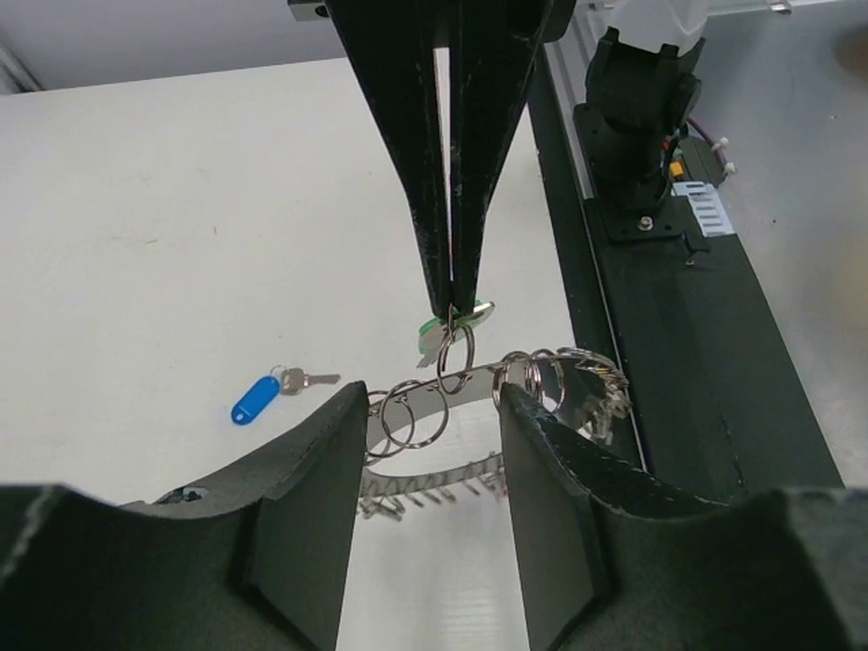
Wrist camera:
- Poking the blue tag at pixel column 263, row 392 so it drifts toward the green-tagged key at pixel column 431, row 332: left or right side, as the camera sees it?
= left
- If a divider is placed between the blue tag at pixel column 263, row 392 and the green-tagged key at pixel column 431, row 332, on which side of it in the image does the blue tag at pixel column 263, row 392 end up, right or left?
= left
